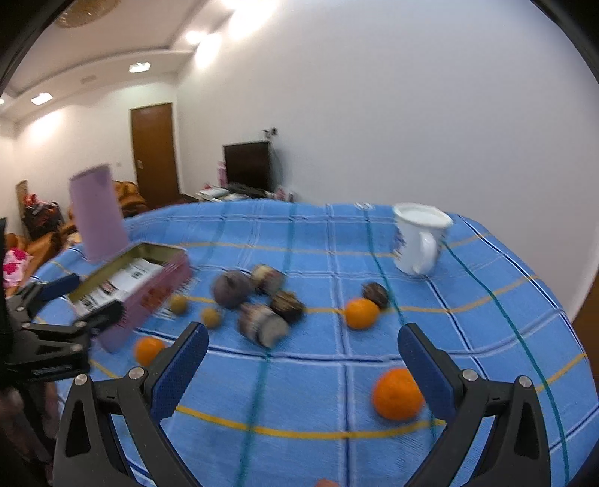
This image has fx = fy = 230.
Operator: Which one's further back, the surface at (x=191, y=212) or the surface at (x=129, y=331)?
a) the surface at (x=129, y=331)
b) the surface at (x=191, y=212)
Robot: b)
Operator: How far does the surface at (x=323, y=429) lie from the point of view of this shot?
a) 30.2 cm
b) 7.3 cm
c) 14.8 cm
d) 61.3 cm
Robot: c)
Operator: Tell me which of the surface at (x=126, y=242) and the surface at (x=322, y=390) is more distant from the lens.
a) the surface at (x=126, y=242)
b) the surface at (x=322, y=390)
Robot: a)
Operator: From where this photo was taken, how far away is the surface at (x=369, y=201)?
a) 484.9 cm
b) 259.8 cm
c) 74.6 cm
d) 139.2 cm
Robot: d)
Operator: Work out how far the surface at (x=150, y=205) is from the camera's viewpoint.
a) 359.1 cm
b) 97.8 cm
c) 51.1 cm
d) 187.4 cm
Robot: a)
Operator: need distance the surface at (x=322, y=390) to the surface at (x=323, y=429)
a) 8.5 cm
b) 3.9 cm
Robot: b)
